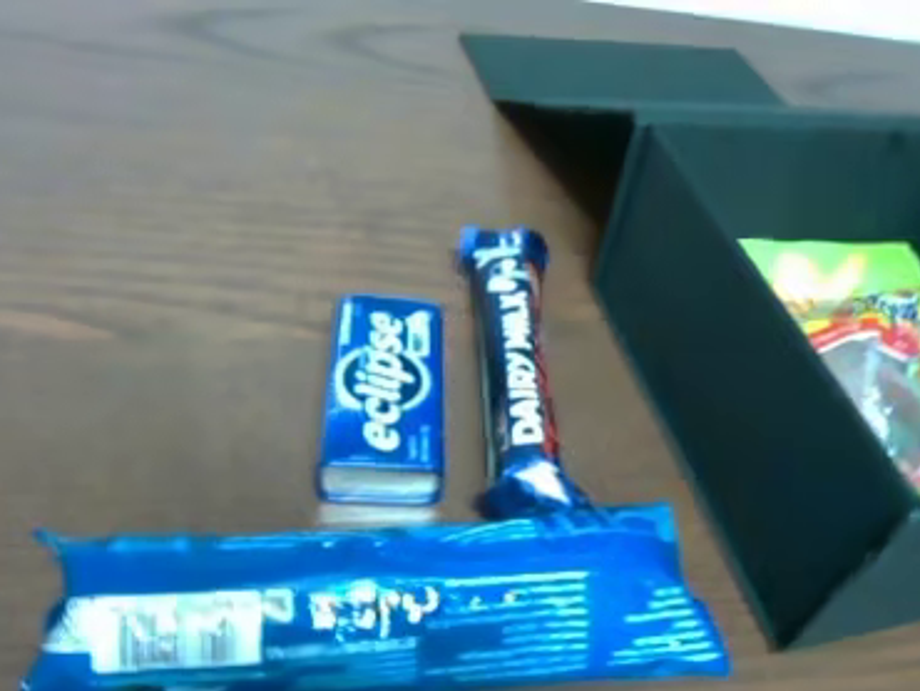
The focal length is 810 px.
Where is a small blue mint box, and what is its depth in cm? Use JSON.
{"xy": [381, 446], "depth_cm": 25.1}
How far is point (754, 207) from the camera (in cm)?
34.5
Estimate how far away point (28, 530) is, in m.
0.234
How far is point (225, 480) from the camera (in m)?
0.258
